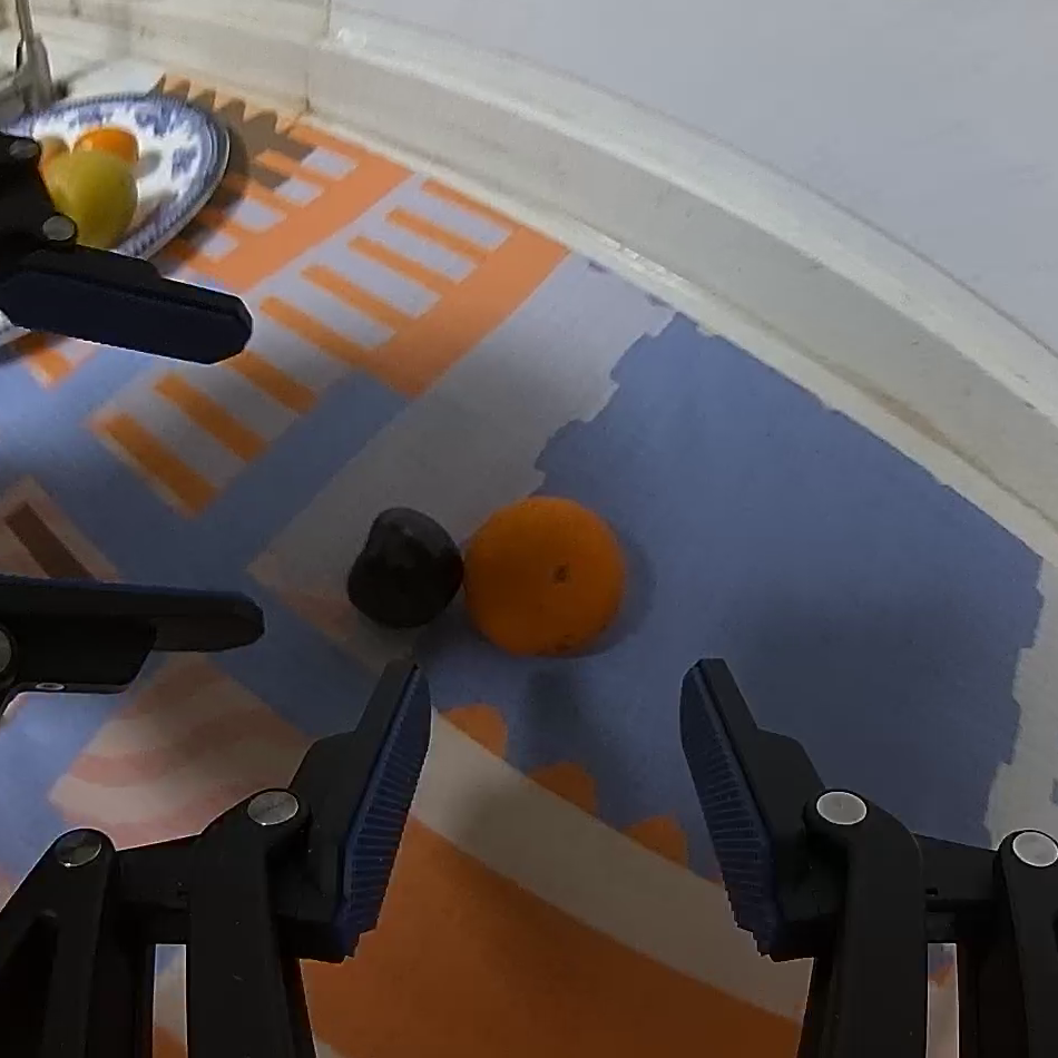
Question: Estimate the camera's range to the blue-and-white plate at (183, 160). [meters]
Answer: 0.263m

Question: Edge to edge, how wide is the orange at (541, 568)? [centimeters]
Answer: 3.9cm

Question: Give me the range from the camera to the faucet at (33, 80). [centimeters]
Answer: 30.1cm

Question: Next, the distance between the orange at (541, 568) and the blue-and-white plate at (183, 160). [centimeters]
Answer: 26.6cm

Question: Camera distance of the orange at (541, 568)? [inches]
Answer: 6.4in

